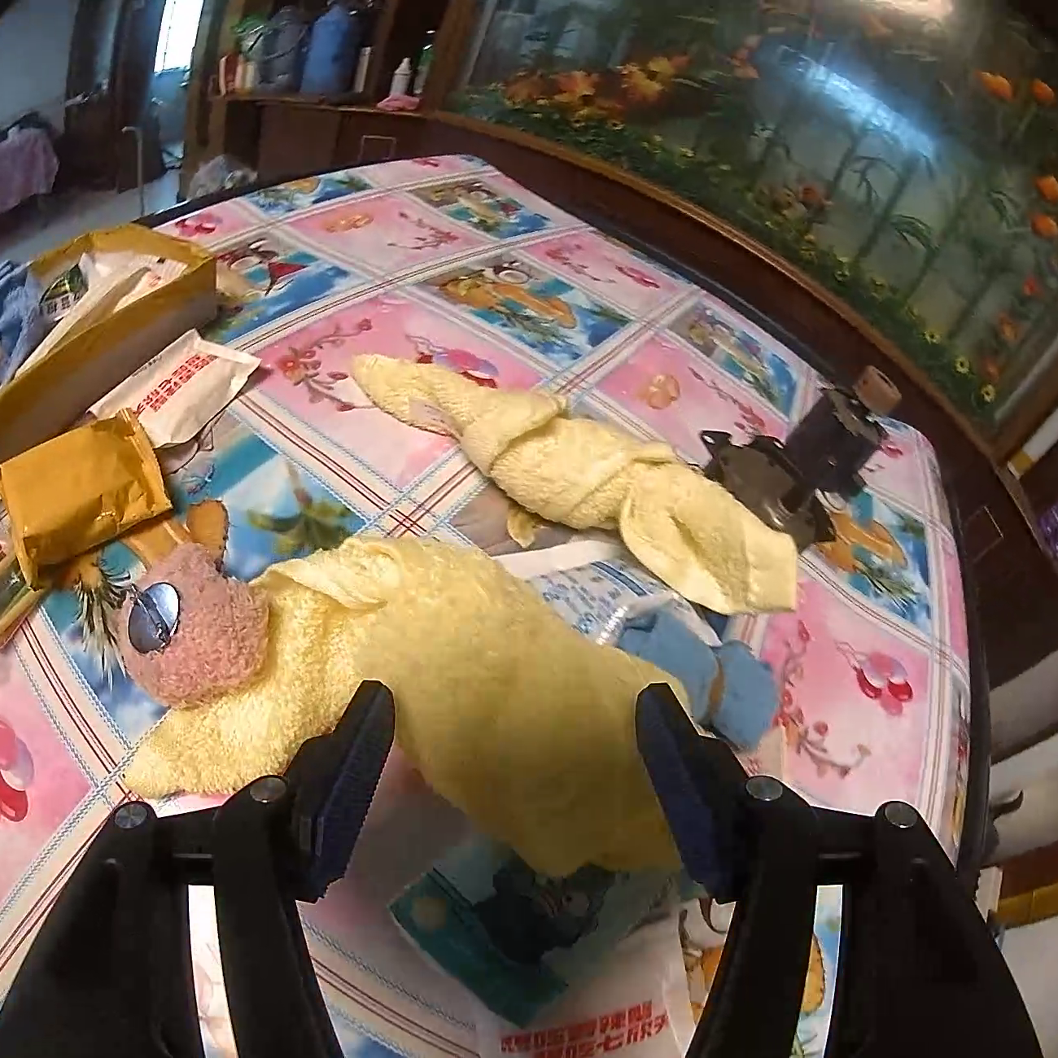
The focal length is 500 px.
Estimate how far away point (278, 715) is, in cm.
13.1
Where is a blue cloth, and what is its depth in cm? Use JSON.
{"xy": [740, 706], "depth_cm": 16.4}
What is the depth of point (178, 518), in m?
0.171
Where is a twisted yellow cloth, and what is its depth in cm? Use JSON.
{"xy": [577, 472], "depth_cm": 19.2}
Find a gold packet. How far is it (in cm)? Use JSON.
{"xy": [93, 483], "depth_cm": 14.0}
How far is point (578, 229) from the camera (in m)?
0.474
